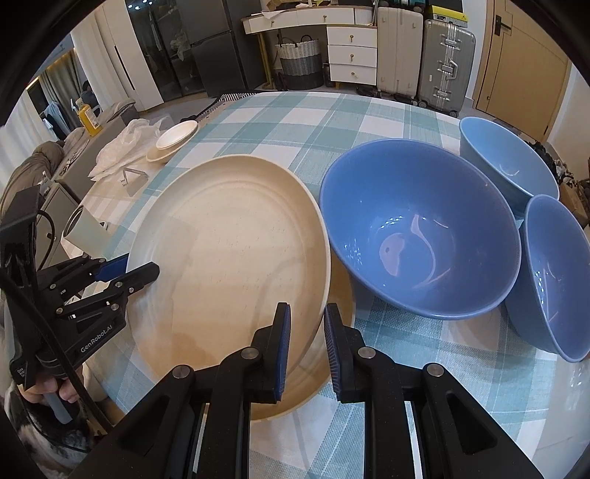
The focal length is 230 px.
(1) Estimate how far from the lens the point at (458, 179) is. I need it in cm.
Solution: 19.3
(2) For this image, determine the depth of the large blue ceramic bowl at (420, 228). I need it in cm.
Solution: 23.6
(3) From this vantage point, how far off is the point at (186, 268) in cm?
Solution: 17.1
(4) how far apart the large blue ceramic bowl at (420, 228) and the point at (171, 103)
I need it in cm.
Solution: 330.2
(5) how far is it the point at (186, 268) to the point at (392, 92)
I need it in cm.
Solution: 194.5
